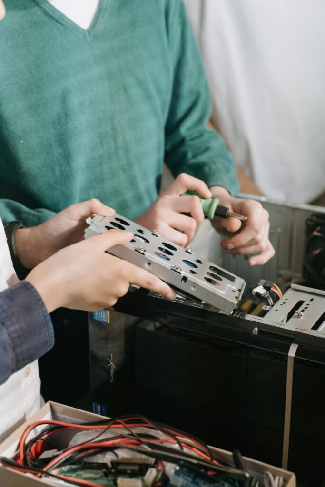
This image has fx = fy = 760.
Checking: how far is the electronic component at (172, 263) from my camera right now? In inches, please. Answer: 33.4 in
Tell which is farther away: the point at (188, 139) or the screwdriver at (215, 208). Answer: The point at (188, 139)
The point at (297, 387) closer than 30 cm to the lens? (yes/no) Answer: No
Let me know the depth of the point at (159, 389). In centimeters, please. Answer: 87.5 cm
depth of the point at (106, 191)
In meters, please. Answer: 1.157 m
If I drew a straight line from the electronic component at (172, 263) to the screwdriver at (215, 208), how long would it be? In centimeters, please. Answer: 20.1 cm
